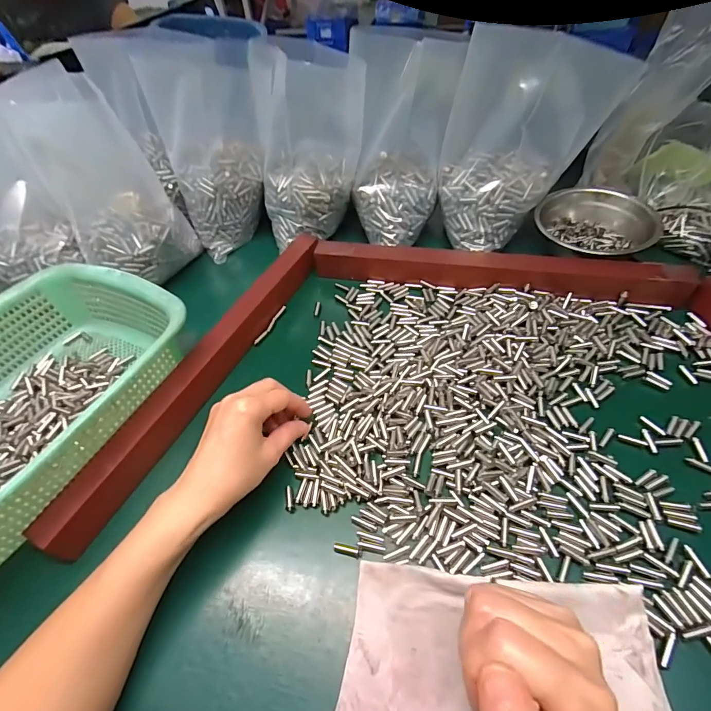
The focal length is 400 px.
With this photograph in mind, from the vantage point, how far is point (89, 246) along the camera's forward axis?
461 mm

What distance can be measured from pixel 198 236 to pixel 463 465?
0.455 m

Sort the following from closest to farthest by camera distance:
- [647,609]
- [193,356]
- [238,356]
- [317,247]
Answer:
[647,609] → [193,356] → [238,356] → [317,247]

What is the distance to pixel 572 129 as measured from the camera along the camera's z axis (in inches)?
17.18

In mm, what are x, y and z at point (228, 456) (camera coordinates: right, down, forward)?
(-93, 73, 288)

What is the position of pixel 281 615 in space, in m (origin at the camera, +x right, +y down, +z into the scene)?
(-0.051, 0.180, 0.274)

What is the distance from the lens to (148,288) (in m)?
0.390

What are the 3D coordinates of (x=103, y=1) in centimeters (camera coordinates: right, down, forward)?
(-63.8, -89.6, 100.3)

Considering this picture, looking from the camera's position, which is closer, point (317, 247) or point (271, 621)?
point (271, 621)

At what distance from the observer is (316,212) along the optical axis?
503 millimetres

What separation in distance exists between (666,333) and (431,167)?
306 millimetres

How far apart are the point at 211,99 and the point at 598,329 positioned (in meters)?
0.477

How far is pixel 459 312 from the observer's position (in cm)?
43.6

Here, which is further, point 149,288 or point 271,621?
point 149,288

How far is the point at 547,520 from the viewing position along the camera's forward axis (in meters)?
0.294

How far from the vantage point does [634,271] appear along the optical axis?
1.336ft

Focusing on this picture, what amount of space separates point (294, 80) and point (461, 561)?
509mm

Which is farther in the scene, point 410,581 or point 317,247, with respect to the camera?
point 317,247

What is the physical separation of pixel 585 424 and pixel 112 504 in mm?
402

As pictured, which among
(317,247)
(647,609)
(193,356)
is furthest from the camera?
(317,247)

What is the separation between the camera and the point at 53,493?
308 millimetres

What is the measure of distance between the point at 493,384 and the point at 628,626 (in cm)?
19.2

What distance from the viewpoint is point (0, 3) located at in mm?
1035
